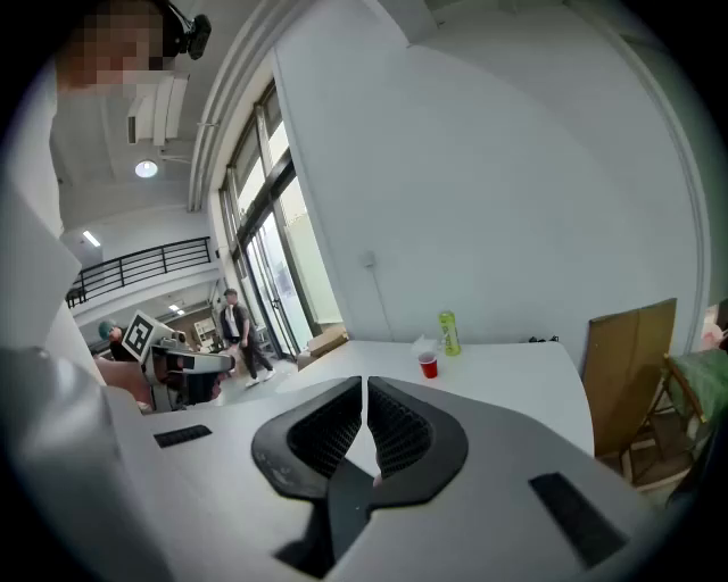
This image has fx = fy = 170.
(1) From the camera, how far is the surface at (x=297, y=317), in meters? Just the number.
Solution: 2.19
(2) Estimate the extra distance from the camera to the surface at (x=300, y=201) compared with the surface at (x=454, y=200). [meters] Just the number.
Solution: 1.03
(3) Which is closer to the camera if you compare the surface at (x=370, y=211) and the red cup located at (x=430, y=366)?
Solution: red cup located at (x=430, y=366)
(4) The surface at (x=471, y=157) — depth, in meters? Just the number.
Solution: 0.54
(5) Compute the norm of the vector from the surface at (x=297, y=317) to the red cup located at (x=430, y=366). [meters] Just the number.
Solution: 2.01
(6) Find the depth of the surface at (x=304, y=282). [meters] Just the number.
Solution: 1.90
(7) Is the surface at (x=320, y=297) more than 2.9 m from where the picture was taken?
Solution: No.
